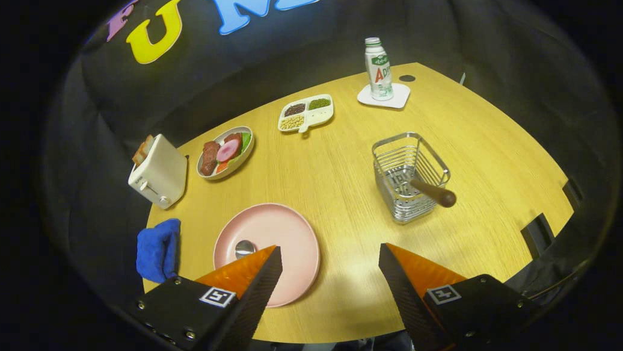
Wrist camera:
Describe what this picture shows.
A two-fingered gripper reaches over a light wooden table holding a pink plate, a wire basket with a handle, a white toaster, a blue cloth, a bowl of food, a small divided tray and a white bottle.
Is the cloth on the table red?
No, the cloth is blue.
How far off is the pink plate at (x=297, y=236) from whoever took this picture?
28.3 centimetres
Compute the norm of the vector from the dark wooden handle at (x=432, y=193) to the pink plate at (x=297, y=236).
20.8 centimetres
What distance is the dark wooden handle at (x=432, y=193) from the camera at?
13.6 centimetres
